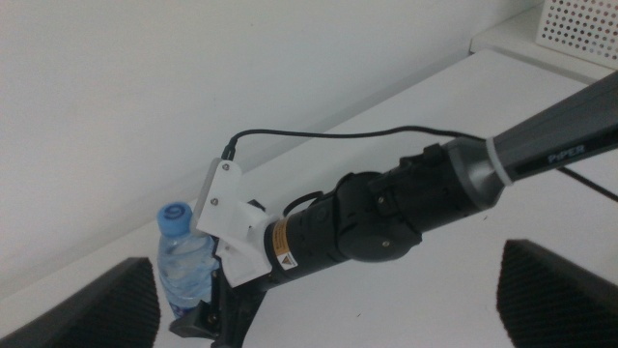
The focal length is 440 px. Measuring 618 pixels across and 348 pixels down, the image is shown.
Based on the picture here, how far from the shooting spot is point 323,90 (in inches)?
31.70

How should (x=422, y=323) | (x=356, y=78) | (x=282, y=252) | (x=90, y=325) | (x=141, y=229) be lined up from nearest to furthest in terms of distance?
(x=90, y=325) < (x=282, y=252) < (x=422, y=323) < (x=141, y=229) < (x=356, y=78)

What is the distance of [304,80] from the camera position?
76.2cm

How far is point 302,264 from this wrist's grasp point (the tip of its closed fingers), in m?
0.27

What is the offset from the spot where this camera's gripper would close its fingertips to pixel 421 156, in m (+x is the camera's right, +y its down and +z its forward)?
(0.078, -0.044, 0.210)

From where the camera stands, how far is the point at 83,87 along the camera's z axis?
1.729ft

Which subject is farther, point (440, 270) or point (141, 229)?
point (141, 229)

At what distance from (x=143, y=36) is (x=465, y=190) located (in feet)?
1.43

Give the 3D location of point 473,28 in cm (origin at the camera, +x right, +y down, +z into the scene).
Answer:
(37.0, -34.1, 101.3)

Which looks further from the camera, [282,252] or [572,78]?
[572,78]

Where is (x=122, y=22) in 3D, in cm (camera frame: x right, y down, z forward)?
(-22.4, -18.0, 51.6)

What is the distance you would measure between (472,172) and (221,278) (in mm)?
250

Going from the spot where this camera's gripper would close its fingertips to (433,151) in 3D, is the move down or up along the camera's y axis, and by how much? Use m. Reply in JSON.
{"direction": "up", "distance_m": 0.047}

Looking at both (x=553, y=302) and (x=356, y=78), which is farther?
(x=356, y=78)

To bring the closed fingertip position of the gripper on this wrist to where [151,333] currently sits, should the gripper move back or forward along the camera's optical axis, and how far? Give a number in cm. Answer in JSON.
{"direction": "back", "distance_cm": 2.7}

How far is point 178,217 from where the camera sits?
0.40 m

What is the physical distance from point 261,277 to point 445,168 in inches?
7.79

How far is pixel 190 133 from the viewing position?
66.7 centimetres

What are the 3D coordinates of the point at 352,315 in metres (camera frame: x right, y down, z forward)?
(0.047, 0.164, 0.517)

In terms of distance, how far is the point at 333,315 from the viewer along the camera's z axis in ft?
1.70

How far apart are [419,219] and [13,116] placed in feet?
1.50

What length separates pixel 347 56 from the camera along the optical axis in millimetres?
797

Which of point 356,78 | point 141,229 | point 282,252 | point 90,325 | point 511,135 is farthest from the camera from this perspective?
point 356,78

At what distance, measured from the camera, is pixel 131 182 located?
642 mm

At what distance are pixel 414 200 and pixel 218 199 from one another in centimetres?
16.7

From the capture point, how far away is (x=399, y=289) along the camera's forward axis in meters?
0.54

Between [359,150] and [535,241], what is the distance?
293 millimetres
